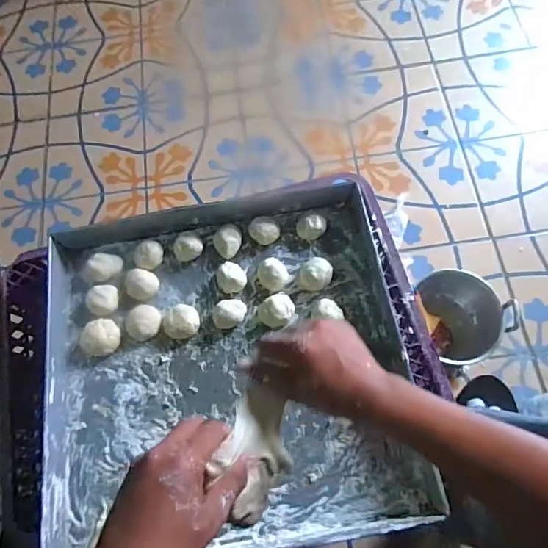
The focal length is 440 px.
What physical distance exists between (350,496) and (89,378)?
14.96 inches

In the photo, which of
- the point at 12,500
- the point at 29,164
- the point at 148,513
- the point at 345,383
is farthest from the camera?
the point at 29,164

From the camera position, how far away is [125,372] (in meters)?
0.615

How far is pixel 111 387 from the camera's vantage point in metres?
0.610

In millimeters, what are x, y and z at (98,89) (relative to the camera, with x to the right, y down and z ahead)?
(-457, -478, 1150)

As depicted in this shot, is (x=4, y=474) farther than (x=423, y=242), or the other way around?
(x=423, y=242)

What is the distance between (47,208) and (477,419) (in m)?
1.000

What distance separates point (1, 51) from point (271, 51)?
733 mm

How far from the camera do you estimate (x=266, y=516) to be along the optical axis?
0.537 m

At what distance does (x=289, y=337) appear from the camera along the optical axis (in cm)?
39.6

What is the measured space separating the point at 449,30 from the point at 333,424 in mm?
1086

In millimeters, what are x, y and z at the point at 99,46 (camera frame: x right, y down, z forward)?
(-474, -617, 1201)

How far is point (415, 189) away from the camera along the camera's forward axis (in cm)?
100.2

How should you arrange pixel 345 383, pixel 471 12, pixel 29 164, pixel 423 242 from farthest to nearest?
pixel 471 12 > pixel 29 164 > pixel 423 242 > pixel 345 383

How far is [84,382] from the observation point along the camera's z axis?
0.613 meters

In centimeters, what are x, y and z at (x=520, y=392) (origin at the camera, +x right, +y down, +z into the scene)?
(48.0, 23.1, 86.2)

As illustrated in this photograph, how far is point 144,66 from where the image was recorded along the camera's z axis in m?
1.175

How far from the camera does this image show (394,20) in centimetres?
117.6

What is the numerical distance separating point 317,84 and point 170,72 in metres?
0.394

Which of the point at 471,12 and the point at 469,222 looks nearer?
the point at 469,222

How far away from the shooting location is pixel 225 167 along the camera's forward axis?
1085 mm

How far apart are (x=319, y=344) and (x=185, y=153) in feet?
2.683
